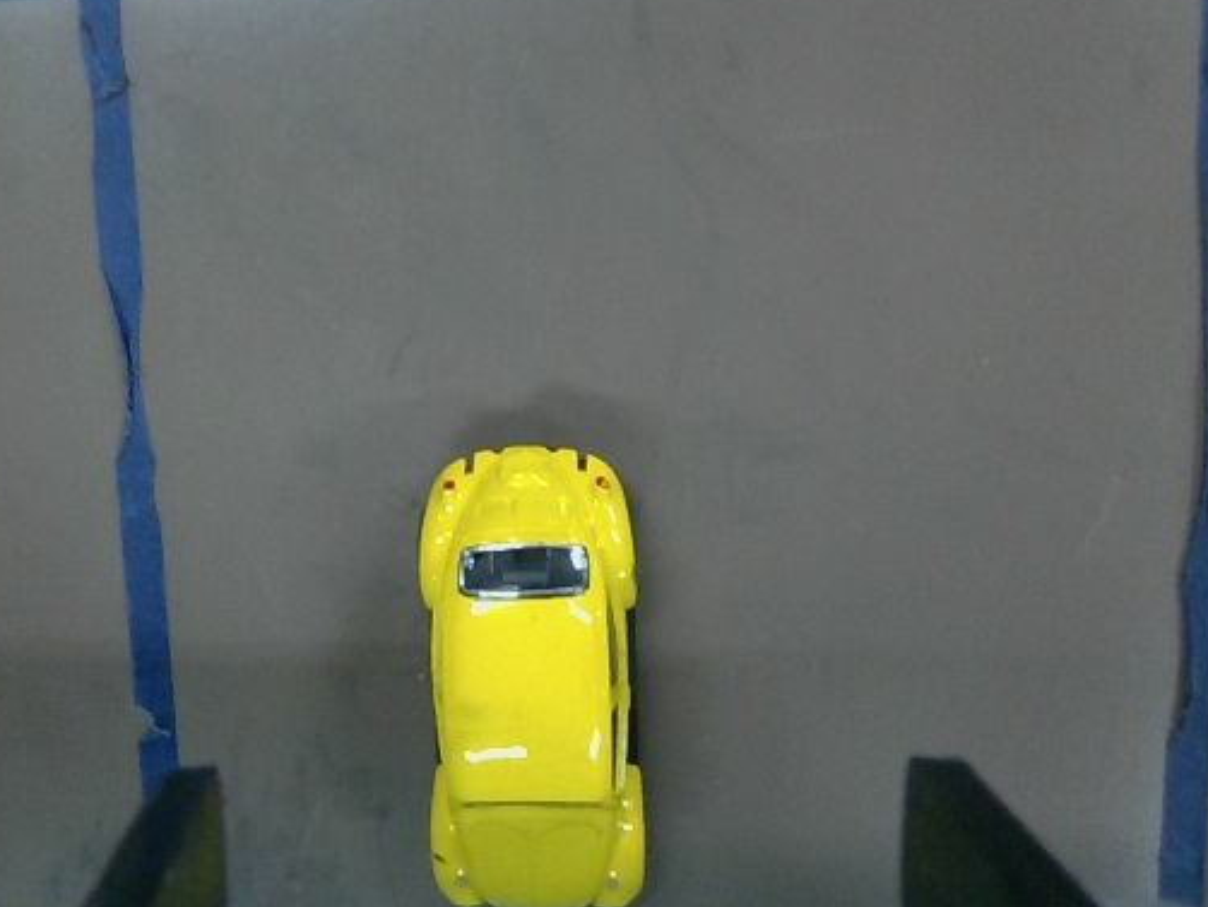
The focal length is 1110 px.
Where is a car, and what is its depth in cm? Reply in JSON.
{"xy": [525, 525], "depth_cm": 22.9}
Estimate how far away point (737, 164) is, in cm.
24.1
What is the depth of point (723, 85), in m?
0.239
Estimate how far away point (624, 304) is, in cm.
24.7
